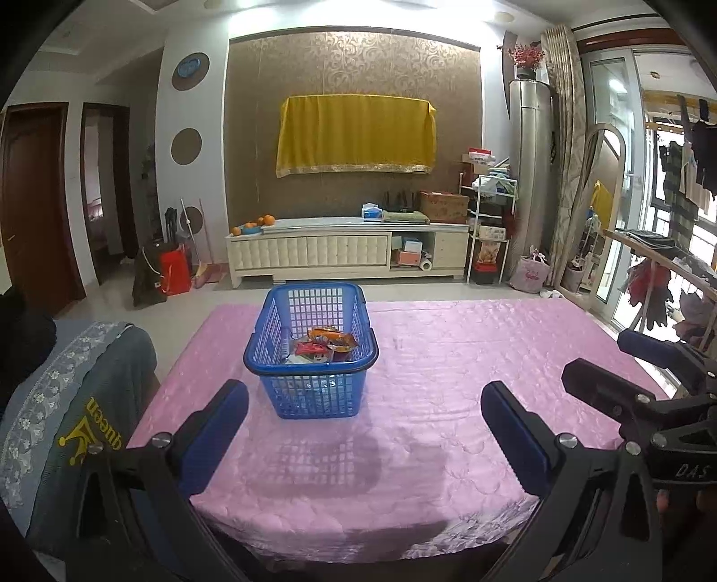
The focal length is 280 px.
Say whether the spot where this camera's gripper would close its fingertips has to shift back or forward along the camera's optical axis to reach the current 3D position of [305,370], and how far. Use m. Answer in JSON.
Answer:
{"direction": "forward", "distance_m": 0.192}

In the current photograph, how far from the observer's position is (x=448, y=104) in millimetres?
1710

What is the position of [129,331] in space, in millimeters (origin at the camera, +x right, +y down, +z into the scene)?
(-711, 95, 607)

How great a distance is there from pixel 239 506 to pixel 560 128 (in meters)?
2.659

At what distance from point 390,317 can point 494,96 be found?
7.466 ft

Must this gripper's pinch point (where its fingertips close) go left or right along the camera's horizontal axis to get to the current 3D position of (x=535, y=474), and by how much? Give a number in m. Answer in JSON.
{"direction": "right", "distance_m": 0.052}

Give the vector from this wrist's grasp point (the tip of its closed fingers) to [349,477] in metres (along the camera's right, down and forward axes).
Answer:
(-0.018, 0.200, 0.179)

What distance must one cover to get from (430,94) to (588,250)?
2133 mm

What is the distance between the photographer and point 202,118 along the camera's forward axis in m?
1.533

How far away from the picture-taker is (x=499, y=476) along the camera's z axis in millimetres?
293

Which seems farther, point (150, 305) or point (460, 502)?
point (150, 305)

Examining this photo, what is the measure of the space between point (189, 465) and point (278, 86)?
2311 mm

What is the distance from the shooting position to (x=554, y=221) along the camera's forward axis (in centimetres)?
179.1

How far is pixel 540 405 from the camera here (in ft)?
1.317

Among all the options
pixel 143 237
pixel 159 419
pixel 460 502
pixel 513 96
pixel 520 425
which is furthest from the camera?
pixel 143 237

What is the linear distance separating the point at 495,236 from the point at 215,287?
2.114 m

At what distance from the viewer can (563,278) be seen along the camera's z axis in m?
1.935

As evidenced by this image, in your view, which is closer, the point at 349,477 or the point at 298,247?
the point at 349,477

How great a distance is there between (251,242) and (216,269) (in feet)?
1.925

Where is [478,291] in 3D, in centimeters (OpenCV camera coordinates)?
(84.2, -6.6, 187.8)

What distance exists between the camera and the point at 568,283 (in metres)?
1.933

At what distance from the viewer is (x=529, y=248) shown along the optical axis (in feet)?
6.101

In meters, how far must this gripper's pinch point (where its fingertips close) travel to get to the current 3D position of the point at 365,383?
0.366

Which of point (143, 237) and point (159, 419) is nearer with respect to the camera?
point (159, 419)

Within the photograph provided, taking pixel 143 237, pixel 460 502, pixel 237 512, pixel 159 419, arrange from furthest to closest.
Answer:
pixel 143 237 → pixel 159 419 → pixel 460 502 → pixel 237 512

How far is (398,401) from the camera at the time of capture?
0.438m

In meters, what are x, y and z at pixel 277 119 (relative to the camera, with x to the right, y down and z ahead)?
(-0.648, -1.360, 1.670)
